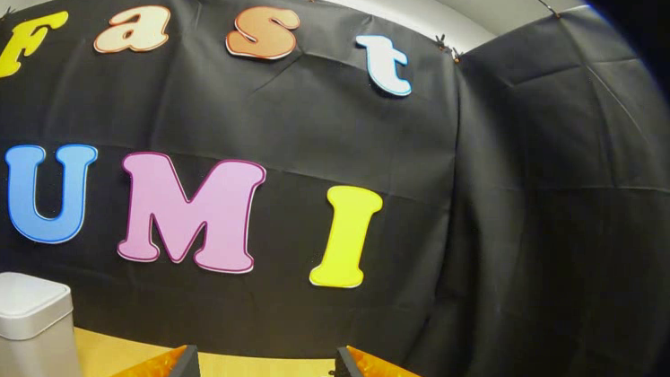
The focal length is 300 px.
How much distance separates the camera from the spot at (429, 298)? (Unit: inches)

Somewhere near 31.6 inches.

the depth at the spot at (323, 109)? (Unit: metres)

Roughly 0.780 metres from the viewpoint.

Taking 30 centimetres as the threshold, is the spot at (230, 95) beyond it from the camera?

yes

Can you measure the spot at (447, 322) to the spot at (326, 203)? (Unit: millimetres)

Roughly 548 millimetres.

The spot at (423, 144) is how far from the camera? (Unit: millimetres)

About 870 millimetres.

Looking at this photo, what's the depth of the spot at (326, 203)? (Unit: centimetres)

It's roughly 73.4 centimetres from the lens.

